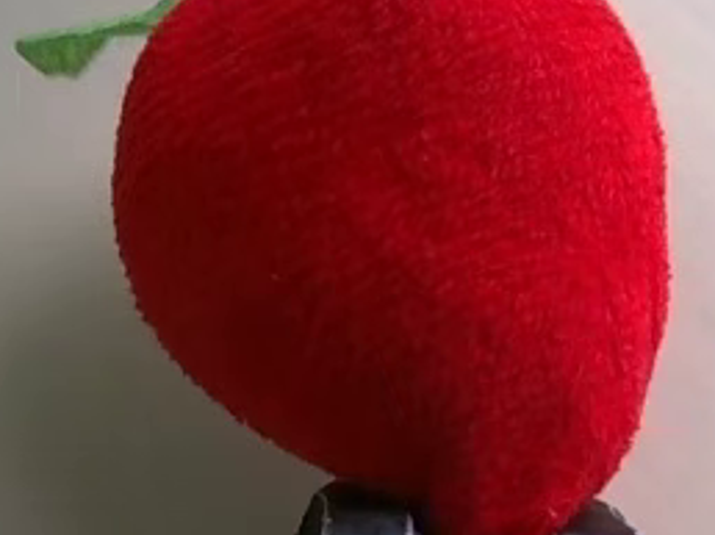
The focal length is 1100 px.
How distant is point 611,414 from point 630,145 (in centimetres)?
2.2

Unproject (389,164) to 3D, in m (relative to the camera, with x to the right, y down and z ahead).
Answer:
(0.002, -0.007, 0.081)

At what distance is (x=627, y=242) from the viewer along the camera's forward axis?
3.40 inches

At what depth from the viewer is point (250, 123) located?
85 mm

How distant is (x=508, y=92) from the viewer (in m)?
0.083

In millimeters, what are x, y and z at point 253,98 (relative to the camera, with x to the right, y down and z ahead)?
(-8, -13, 85)

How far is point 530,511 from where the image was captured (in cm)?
7.8

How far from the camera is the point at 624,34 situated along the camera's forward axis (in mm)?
96

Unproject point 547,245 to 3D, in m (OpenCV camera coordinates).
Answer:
(0.014, -0.001, 0.081)

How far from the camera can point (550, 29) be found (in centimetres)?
8.8

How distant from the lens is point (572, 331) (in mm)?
80

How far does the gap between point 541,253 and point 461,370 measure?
1.1 centimetres

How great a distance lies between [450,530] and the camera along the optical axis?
0.252ft

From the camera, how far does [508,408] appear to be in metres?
0.076
